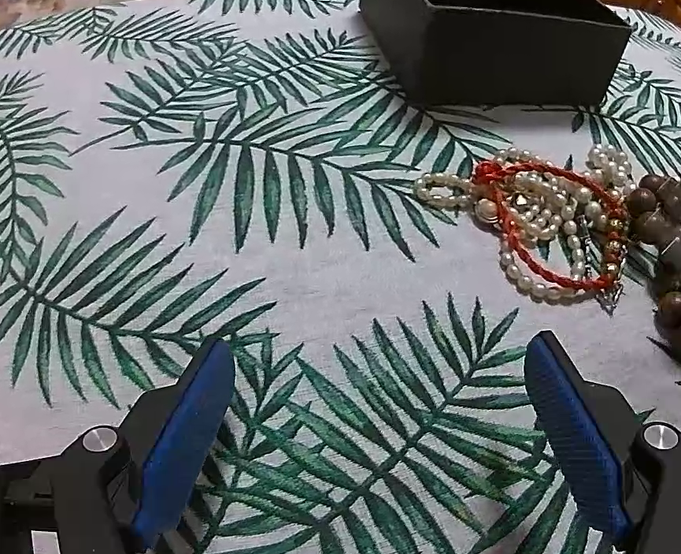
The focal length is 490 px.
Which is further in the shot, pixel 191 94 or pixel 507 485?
pixel 191 94

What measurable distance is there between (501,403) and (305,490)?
6.5 cm

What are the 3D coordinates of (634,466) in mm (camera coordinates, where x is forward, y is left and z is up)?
(69, -50, -35)

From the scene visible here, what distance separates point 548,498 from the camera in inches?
4.90

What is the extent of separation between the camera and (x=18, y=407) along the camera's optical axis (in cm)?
12.8

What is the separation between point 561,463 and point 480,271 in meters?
0.09

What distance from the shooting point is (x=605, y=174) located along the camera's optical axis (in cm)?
20.3

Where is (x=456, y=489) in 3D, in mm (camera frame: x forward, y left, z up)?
(127, -32, -62)

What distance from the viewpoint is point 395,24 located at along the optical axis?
0.23 meters

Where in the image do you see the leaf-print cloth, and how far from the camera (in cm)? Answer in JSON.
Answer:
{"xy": [107, 232], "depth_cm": 17.3}

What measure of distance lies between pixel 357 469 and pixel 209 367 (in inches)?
2.05

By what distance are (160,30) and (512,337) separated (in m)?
0.28

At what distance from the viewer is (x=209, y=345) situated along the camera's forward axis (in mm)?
115

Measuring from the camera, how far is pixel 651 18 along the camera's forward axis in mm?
382

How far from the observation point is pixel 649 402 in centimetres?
14.2

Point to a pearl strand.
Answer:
(532, 200)

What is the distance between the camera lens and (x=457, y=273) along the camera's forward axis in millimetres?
173

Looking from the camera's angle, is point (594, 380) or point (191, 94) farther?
point (191, 94)

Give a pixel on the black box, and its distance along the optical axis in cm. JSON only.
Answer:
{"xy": [493, 27], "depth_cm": 19.8}

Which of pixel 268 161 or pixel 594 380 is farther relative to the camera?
pixel 268 161
